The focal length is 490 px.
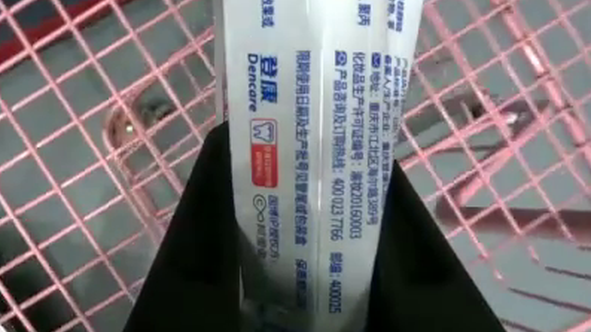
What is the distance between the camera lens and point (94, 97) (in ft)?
2.775

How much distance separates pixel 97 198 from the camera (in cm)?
85.4

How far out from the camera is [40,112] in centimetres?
83.5

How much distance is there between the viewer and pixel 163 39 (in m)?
0.845

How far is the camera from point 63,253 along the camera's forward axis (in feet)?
2.801

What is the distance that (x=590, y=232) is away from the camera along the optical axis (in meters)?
0.356
